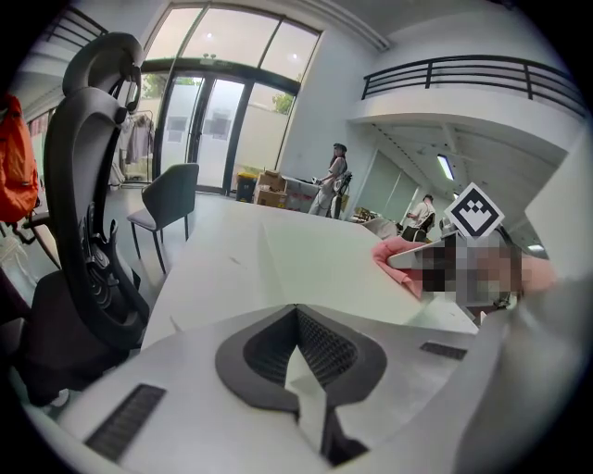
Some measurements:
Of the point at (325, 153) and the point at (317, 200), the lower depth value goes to the point at (317, 200).
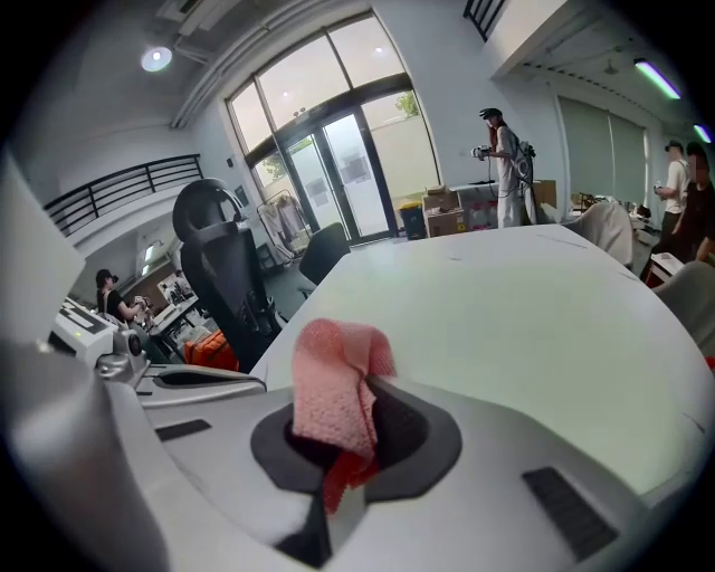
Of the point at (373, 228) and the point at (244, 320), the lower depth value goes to the point at (244, 320).
